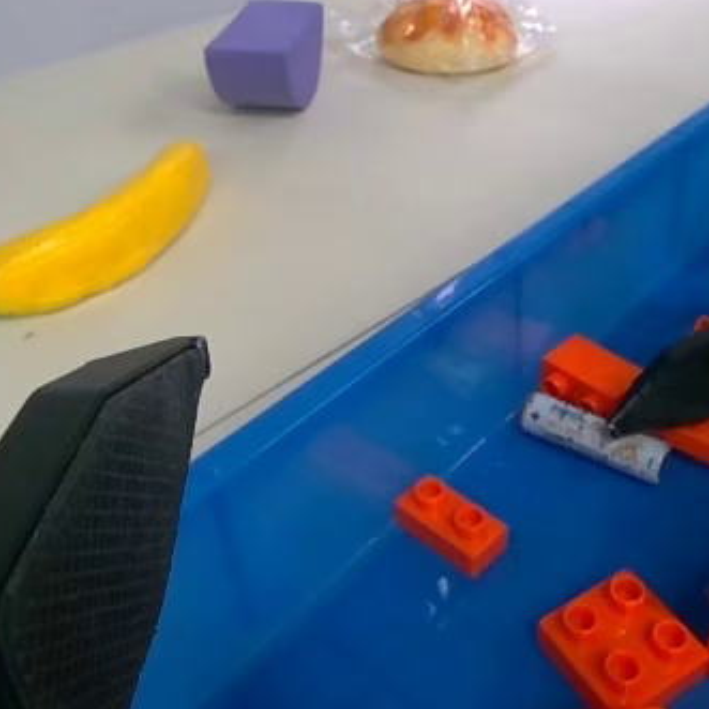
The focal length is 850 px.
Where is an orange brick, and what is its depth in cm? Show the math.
Position in the image: (435, 513)
Opposite edges: (406, 492), (495, 555)
Apparent span = √((495 - 406)² + (555 - 492)²) = 109 px
Physical span ≈ 3.1 cm
Distance = focal length × physical span / apparent span = 850 × 3.1 / 109 = 24.2 cm
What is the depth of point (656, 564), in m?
0.234
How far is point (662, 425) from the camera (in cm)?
25.5
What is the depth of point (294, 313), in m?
0.338
